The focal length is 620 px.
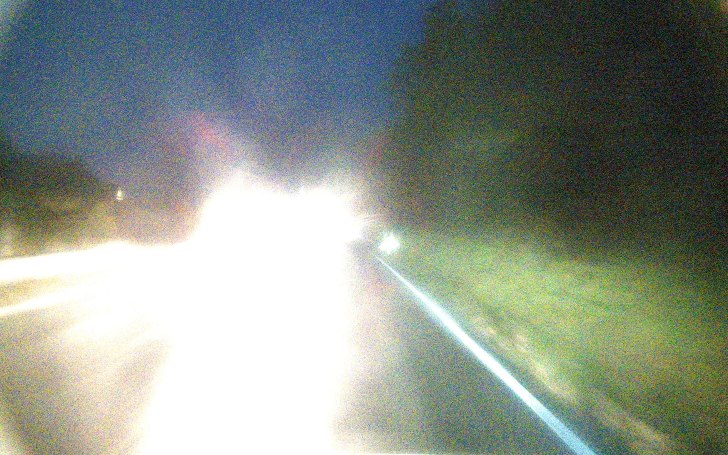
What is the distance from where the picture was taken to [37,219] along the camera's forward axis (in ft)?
48.3

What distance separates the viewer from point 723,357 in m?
5.97

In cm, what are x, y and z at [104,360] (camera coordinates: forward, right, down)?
(706, -294, 143)

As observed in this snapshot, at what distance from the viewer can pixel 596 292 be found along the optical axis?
10.3 meters

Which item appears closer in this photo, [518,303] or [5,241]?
[518,303]

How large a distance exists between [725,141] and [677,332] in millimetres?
5836

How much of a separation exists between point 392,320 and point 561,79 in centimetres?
1148

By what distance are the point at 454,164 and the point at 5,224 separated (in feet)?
83.7

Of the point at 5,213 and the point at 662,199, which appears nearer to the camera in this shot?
the point at 662,199

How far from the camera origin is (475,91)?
28.6 meters

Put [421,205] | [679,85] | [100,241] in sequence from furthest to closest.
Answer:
[421,205], [100,241], [679,85]

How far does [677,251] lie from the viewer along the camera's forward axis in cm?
947

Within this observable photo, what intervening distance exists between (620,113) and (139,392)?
10.7 metres

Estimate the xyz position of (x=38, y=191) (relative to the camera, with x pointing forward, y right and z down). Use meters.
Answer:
(14.66, -7.65, -0.80)

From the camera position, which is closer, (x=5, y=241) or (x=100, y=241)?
(x=5, y=241)

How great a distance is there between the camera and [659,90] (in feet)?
38.9

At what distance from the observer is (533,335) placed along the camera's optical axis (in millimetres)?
8427

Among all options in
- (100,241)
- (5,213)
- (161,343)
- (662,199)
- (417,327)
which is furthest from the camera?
(100,241)

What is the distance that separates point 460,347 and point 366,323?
2226 millimetres

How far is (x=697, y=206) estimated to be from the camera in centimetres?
1020

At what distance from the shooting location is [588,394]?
18.8ft

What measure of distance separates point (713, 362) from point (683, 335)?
3.28 ft

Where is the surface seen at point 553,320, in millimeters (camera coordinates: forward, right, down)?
(9496, 2910, 1354)
